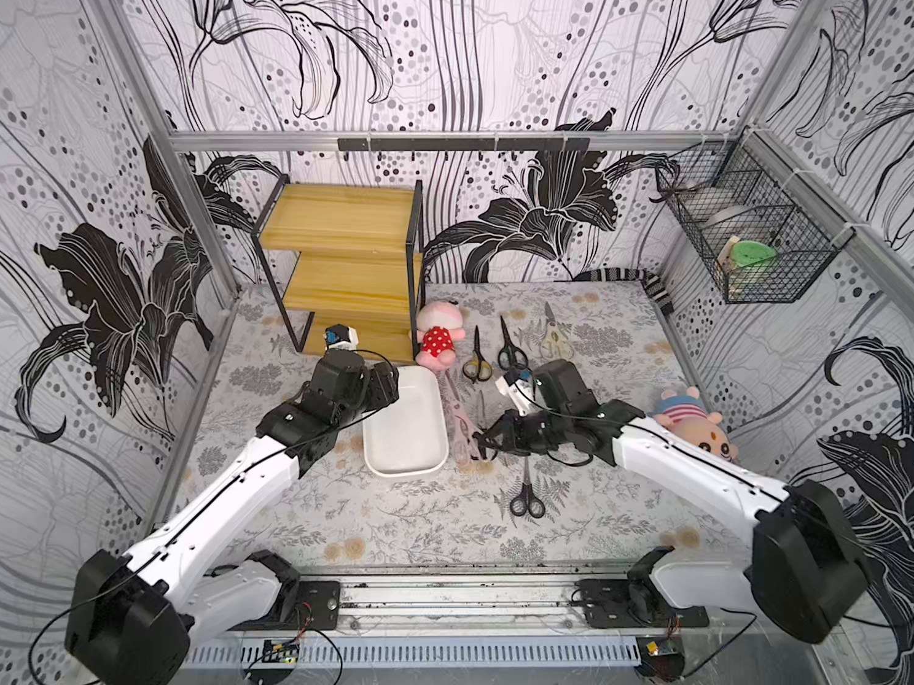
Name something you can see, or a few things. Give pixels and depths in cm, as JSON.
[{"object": "green lid in basket", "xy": [746, 252], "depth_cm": 81.2}, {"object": "pink doll with blue hat", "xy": [686, 415], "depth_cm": 91.3}, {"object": "pink plush pig toy", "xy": [439, 325], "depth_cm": 107.5}, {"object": "white vented cable duct", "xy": [581, 650], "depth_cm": 71.1}, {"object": "black yellow connector box", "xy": [656, 656], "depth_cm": 72.6}, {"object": "aluminium base rail", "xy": [367, 604], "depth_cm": 76.8}]
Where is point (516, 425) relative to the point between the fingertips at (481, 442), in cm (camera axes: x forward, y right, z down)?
-8.4, 4.6, -4.9
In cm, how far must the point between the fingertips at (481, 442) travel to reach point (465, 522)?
16.4
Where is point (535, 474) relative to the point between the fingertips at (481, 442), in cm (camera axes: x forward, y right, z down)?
8.8, 12.1, 8.8
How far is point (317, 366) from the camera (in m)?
0.587
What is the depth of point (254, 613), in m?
0.611
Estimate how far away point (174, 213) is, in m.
0.989
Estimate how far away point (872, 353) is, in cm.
67.4
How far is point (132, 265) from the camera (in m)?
0.856
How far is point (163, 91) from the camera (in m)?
0.870
